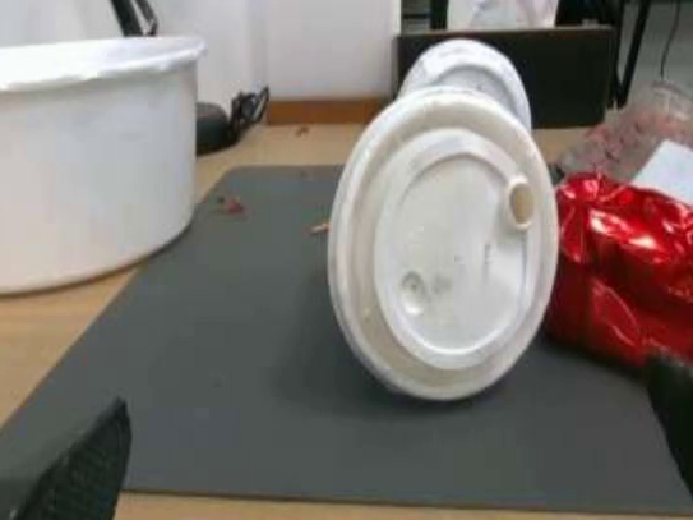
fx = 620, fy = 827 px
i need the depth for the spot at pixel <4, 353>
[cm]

30.2 cm

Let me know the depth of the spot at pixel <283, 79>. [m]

0.782 m

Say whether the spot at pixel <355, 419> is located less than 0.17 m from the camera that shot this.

no

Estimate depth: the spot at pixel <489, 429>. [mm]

229 mm

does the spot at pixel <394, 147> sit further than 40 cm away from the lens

no

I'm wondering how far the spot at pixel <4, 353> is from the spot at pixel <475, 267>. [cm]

23.1 cm

